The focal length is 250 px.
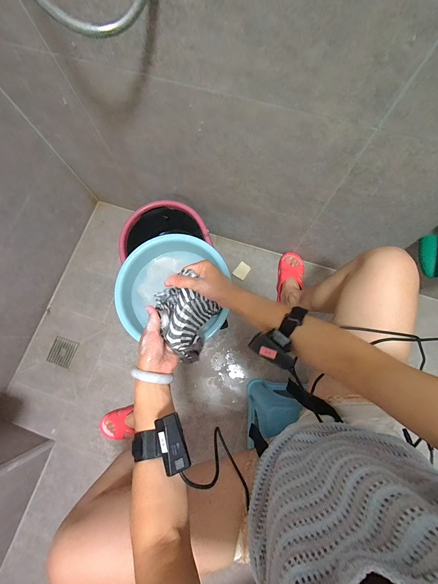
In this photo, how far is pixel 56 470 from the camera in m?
0.83

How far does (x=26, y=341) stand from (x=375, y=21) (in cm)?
119.4

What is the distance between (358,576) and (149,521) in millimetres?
231

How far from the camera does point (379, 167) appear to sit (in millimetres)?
463

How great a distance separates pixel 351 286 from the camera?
0.49m

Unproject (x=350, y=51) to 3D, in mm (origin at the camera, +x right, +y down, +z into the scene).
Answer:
(170, -309, 318)

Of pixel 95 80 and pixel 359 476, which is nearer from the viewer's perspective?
pixel 359 476

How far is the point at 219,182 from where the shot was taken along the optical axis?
0.66m

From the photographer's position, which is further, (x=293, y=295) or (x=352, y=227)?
(x=293, y=295)

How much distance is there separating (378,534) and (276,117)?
570 millimetres

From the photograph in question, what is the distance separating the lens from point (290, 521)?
28.2cm

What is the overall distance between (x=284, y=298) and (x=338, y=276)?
0.29 metres

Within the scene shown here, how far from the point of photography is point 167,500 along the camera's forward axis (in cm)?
32.0

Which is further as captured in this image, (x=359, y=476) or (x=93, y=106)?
(x=93, y=106)

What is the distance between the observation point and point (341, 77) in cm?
34.8

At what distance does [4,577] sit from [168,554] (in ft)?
3.06

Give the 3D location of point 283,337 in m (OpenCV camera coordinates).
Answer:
(0.100, 0.071, 0.381)

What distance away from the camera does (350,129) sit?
0.41 metres

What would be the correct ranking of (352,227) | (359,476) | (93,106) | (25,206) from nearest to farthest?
(359,476) < (93,106) < (352,227) < (25,206)

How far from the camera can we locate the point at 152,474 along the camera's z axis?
1.090 feet

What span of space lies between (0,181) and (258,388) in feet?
3.08

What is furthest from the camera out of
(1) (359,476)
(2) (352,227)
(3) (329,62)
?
(2) (352,227)

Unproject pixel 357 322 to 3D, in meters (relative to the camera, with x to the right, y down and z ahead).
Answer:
(0.269, 0.058, 0.479)
